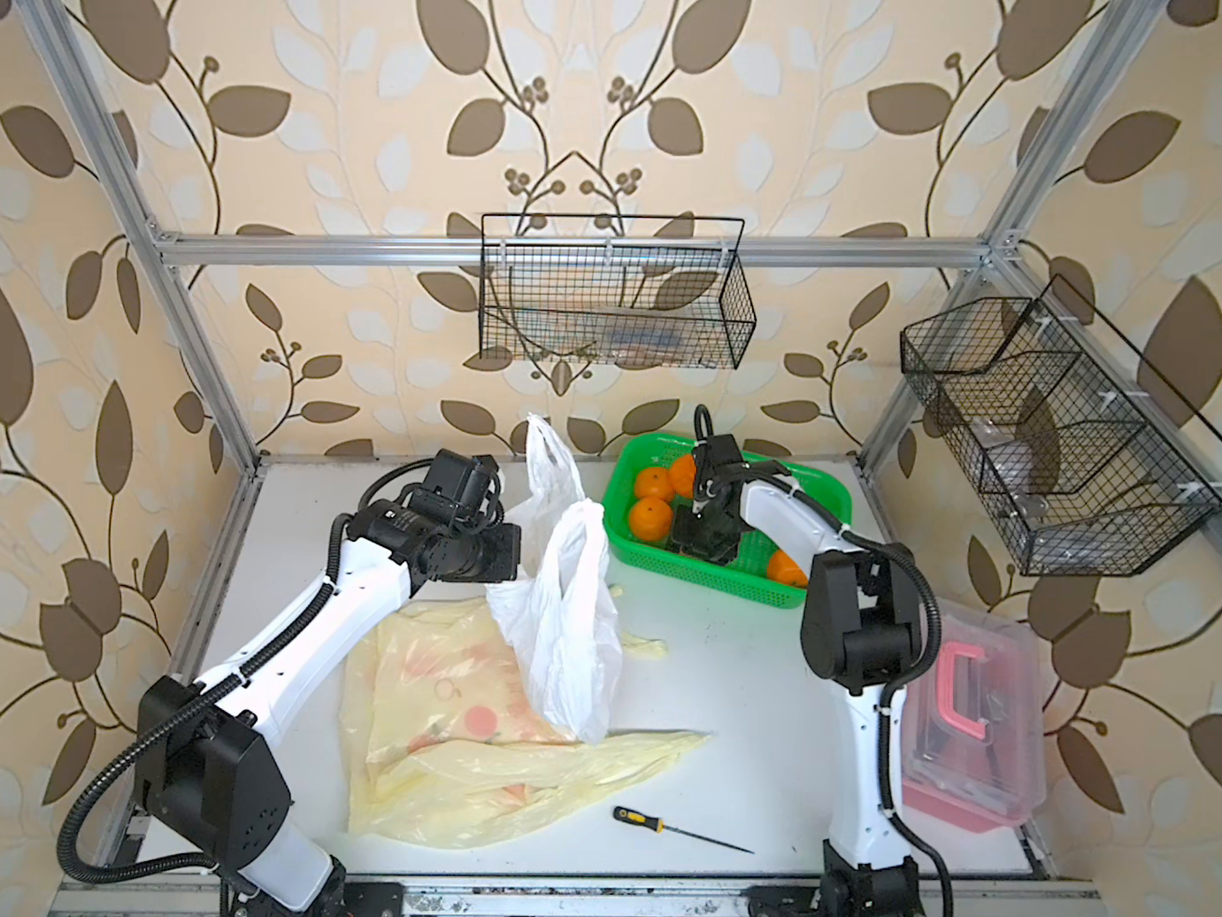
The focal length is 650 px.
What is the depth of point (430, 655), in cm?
94.8
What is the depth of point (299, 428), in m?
1.212
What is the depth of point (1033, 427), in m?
0.826
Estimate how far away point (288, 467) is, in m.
1.230
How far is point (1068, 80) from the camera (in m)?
0.782
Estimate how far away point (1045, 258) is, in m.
0.859
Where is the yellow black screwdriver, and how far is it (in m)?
(626, 813), 0.822 m
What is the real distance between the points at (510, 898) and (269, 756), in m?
0.451
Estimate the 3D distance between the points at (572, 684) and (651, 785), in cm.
25.1
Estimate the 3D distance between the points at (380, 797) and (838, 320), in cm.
98.0
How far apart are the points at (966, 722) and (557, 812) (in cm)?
50.7
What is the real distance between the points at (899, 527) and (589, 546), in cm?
82.7
